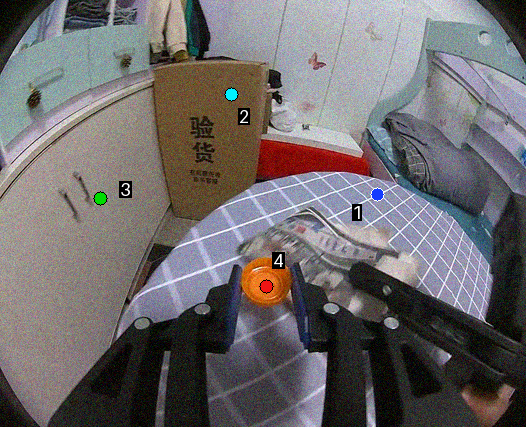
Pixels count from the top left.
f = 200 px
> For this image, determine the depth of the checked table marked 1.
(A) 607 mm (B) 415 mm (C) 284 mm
C
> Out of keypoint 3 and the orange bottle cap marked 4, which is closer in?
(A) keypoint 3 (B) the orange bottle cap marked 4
B
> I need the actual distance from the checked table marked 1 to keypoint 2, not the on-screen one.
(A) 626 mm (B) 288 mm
A
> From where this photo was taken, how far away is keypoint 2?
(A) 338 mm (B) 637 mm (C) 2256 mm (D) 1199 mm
B
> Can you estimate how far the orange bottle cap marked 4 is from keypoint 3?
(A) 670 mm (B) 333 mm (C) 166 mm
A
